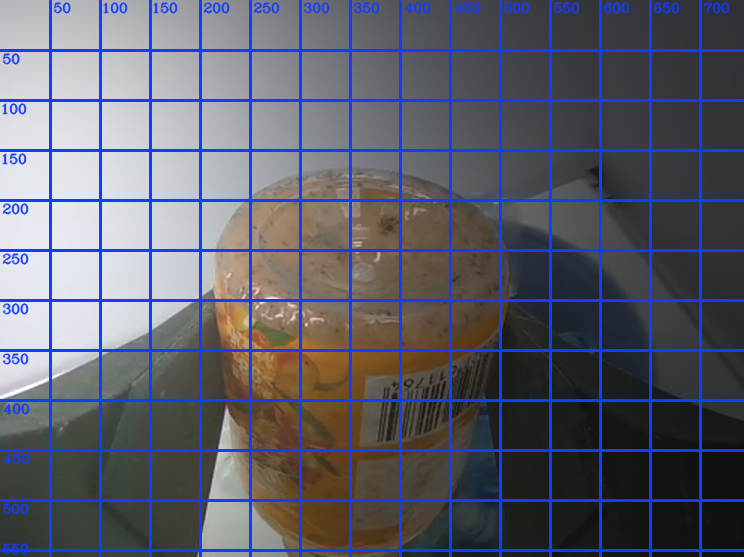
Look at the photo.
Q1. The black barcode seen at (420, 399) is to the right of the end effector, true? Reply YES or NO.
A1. YES

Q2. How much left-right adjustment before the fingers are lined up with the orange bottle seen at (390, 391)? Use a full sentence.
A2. I need to move sideways to line up with the orange bottle seen at (390, 391), and the move is 0.6 centimeters to the right.

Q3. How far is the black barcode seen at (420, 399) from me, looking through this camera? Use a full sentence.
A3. Measured from the camera, the black barcode seen at (420, 399) is 10.7 centimeters away.

